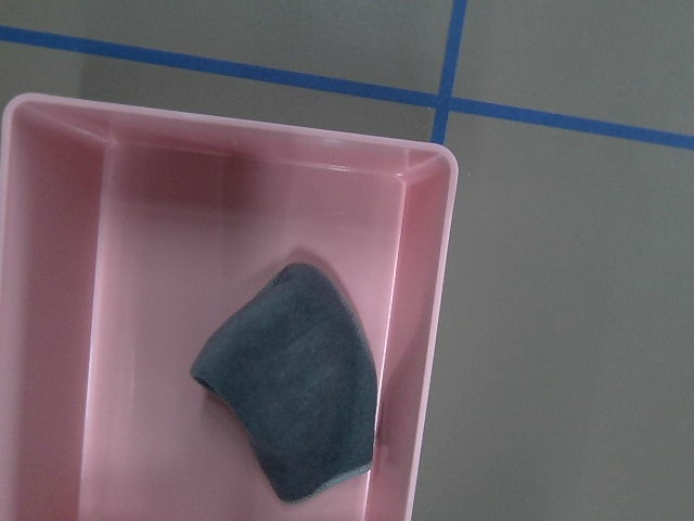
The range from the camera to the point at (650, 322) is 0.400 m.
The camera is separated from the point at (468, 37) by 0.372 m.
The 3D distance between the point at (503, 402) and the point at (408, 487) comes to 0.136 m.
Between the point at (633, 47) and the point at (273, 55), the distance is 0.271 m.
The camera sees the point at (273, 55) at a depth of 0.366 m.
The point at (503, 402) appears at a camera distance of 0.401 m.
Straight-line distance, the point at (273, 299) to the point at (468, 37): 0.239 m.
